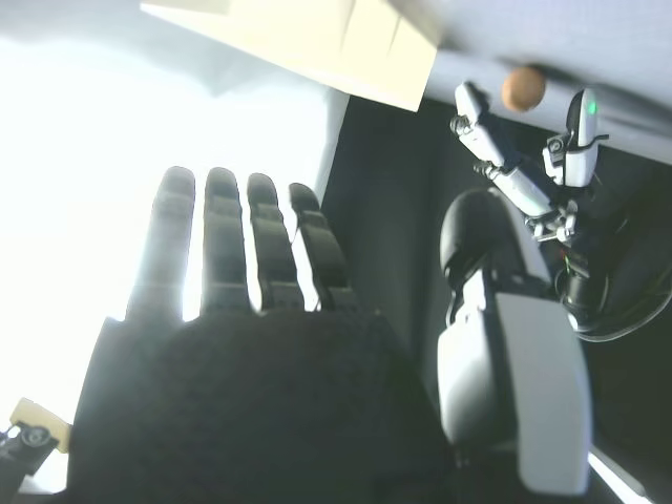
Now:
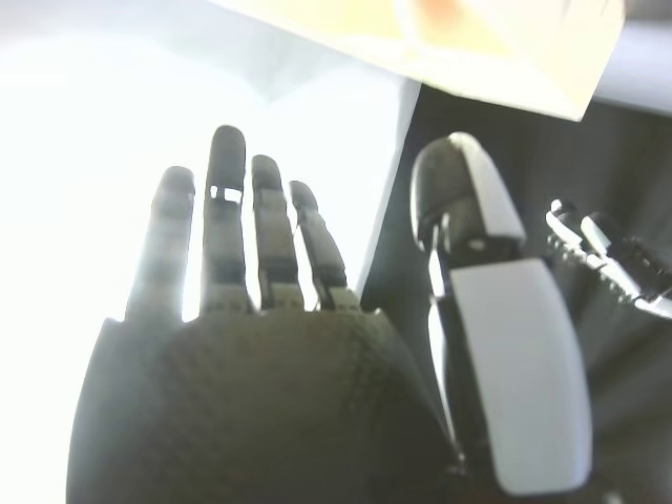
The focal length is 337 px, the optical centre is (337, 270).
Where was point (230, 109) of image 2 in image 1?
[186, 96]
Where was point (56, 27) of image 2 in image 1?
[73, 28]
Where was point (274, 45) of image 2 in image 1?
[221, 54]
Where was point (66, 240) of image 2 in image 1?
[61, 171]
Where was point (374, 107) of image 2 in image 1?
[306, 110]
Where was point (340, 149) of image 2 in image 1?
[277, 139]
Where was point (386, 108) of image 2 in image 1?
[317, 112]
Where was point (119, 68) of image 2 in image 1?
[110, 58]
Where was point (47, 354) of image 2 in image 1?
[35, 257]
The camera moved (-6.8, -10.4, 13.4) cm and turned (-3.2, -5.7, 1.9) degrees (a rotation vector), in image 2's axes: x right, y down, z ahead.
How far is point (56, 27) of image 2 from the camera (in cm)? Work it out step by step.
Same point in image 1: (73, 28)
Lens distortion: too large to triangulate
Depth by eye ≈ 19.8 cm
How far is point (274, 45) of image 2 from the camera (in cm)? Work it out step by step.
Same point in image 1: (221, 54)
Lens distortion: too large to triangulate
Depth by eye ≈ 33.4 cm
